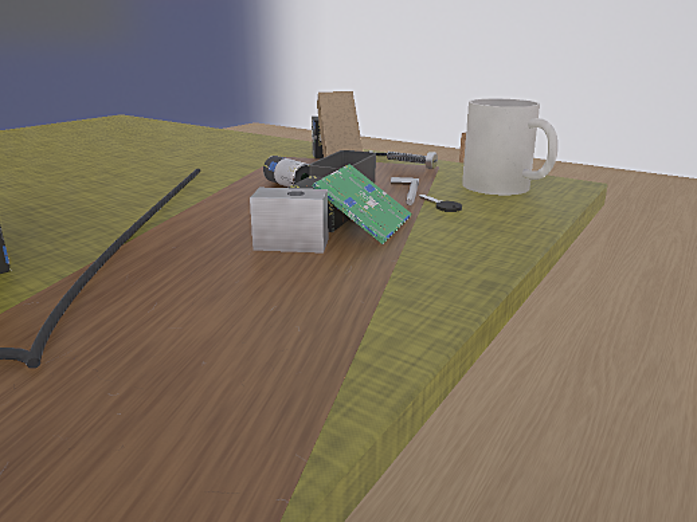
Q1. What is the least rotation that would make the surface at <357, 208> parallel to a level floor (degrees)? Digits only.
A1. 33

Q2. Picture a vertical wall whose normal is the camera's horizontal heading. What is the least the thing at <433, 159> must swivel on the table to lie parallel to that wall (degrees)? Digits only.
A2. 31

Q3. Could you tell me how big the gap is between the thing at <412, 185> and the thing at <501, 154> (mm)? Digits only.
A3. 53

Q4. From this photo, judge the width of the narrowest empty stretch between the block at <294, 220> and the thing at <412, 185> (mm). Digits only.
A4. 130

